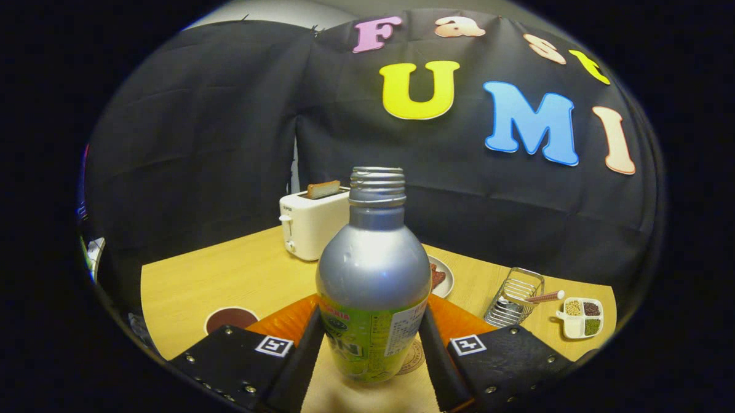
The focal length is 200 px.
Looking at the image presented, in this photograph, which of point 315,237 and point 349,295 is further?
point 315,237

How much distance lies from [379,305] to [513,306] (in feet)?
0.915

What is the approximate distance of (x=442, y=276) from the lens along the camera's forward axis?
0.338 m

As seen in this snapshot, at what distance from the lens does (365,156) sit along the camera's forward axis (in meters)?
0.704

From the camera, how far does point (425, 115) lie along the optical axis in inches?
21.84

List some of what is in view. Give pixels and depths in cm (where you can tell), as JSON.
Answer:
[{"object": "stick-like utensil", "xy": [544, 297]}, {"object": "small plate", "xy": [444, 277], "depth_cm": 33.5}, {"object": "cup", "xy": [230, 319]}, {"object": "round coaster", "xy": [413, 357], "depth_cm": 16.8}, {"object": "white divided dish", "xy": [581, 318]}, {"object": "bottle", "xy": [373, 280], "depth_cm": 8.0}]

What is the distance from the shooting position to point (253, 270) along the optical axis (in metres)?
0.361

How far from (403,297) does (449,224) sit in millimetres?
550

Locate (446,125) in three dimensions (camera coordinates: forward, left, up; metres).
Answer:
(0.528, -0.233, 0.284)

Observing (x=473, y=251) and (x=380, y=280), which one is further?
(x=473, y=251)

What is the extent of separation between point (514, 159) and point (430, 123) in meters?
0.281

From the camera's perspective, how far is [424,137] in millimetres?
573

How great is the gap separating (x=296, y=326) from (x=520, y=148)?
631mm

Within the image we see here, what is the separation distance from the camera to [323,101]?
758 mm

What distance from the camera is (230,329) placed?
0.061 m

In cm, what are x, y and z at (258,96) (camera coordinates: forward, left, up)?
(65.3, 47.7, 55.6)

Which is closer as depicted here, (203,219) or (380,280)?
(380,280)

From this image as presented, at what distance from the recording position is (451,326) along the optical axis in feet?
0.268
